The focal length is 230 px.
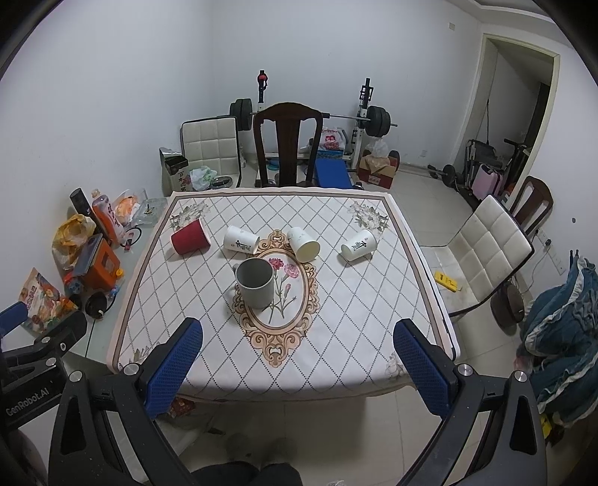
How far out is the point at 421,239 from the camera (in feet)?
5.896

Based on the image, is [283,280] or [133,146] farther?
[133,146]

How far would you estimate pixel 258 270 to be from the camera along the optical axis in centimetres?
52.4

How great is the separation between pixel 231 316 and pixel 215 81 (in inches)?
92.21

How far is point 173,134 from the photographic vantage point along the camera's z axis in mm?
1208

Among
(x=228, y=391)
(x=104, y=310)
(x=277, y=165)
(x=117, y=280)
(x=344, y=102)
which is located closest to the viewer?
(x=228, y=391)

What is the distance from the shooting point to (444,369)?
0.071 m

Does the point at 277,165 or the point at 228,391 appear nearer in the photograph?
the point at 228,391

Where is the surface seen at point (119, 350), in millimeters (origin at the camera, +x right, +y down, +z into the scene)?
(-463, 249, 426)

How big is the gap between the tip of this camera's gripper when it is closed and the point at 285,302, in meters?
0.442

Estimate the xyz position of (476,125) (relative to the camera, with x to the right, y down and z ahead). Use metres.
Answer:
(2.383, -1.716, 2.009)

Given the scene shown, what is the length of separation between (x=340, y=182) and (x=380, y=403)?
65.13 inches

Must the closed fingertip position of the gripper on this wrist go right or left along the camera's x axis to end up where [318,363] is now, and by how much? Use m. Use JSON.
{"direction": "right", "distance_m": 0.044}

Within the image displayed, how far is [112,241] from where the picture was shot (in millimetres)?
635

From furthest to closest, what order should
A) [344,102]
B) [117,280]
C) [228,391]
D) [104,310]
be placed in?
[344,102] > [117,280] > [104,310] > [228,391]

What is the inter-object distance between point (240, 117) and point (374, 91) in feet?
4.718

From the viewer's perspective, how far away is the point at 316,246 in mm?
626

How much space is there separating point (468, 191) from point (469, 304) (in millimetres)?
2256

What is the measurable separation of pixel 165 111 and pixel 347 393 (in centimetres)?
160.3

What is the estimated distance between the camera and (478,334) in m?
1.176

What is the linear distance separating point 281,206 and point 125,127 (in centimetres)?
84.4

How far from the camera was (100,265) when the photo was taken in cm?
49.0

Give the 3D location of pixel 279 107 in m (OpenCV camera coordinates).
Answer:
(-0.108, -0.866, 1.160)

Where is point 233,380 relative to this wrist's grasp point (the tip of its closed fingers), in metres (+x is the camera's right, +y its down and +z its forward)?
(-0.139, 0.233, 0.298)

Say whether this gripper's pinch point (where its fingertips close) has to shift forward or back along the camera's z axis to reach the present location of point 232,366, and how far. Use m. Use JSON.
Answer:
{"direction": "forward", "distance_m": 0.319}

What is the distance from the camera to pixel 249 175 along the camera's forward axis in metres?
2.310

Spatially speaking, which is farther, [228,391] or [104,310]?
[104,310]
